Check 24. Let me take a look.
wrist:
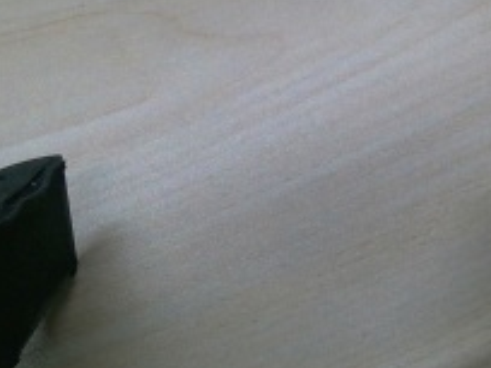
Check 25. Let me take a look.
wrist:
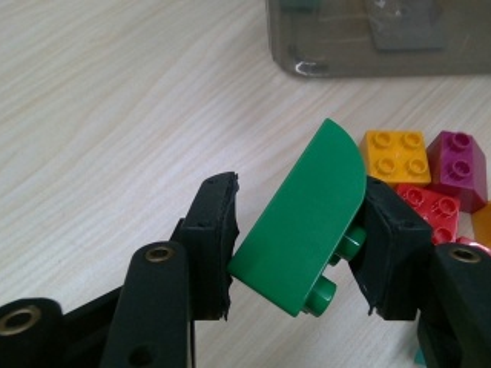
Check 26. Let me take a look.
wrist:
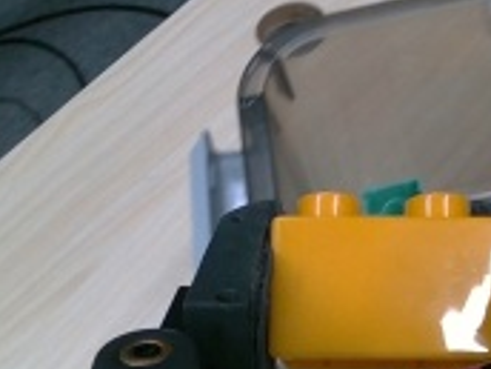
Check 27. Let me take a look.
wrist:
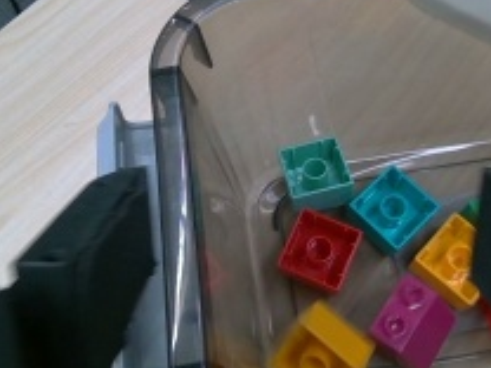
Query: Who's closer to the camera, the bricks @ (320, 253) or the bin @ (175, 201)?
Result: The bin.
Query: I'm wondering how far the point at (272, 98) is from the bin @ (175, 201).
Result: 3.7 in.
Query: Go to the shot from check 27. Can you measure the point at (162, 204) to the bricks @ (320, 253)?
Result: 4.6 in.
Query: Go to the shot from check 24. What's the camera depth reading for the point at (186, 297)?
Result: 3.9 in.
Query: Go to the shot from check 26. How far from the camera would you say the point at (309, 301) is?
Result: 3.6 in.
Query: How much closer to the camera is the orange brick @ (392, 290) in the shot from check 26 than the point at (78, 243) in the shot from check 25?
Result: 3.9 in.
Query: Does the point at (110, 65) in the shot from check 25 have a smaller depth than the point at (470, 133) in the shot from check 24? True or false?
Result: False.
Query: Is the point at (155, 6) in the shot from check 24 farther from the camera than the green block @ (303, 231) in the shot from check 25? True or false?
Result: True.
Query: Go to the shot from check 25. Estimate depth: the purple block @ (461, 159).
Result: 6.4 in.
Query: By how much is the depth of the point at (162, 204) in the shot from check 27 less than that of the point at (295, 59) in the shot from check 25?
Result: 2.9 in.
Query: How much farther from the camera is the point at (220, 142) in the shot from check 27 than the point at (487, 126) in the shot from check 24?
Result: 4.5 in.
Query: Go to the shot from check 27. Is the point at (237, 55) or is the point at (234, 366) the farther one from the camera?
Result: The point at (237, 55).
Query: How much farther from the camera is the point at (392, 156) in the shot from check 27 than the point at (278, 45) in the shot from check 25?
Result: 1.9 in.
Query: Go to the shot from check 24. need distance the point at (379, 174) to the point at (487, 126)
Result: 1.1 in.
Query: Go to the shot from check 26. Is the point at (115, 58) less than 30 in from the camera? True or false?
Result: False.
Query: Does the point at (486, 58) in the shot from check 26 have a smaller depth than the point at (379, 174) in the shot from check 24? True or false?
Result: False.
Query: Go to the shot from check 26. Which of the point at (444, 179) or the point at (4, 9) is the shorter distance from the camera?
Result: The point at (444, 179).
